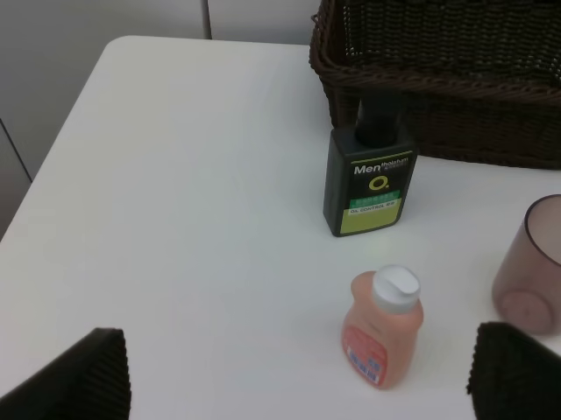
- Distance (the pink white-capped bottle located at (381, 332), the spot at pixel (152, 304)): 21.2 centimeters
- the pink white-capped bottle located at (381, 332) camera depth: 38.2 centimeters
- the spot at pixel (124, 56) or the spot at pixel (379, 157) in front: the spot at pixel (379, 157)
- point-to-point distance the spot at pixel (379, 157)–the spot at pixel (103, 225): 28.3 centimeters
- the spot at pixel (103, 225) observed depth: 53.9 centimeters
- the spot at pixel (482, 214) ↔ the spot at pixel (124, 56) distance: 50.3 centimeters
